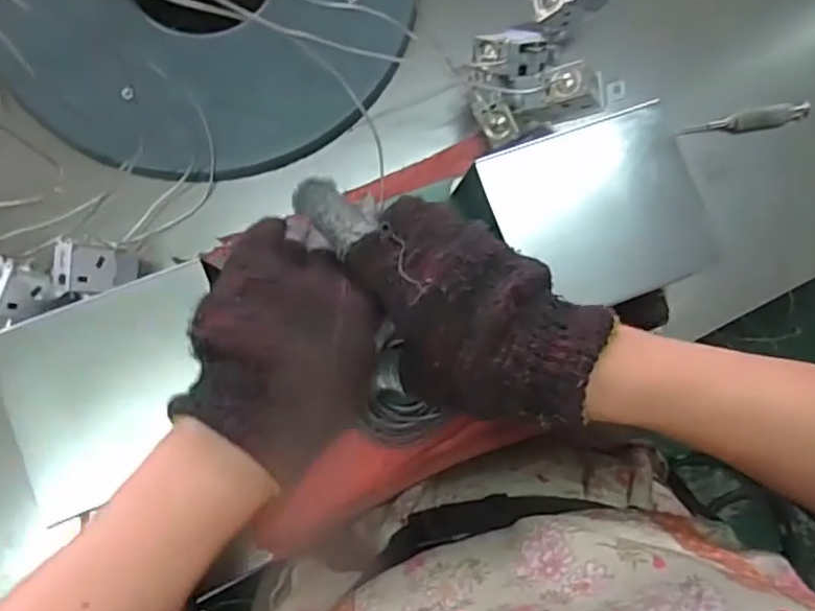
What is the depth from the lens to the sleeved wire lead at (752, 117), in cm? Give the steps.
Edge pixels: (678, 133), (810, 110)
True span across the line of sight ≈ 10.4 cm
Span in the image = √((810 − 678)² + (133 − 110)²) = 134 px
Focal length ≈ 650 px
Depth = focal length × true span / span in the image = 650 × 10.4 / 134 = 50.4 cm
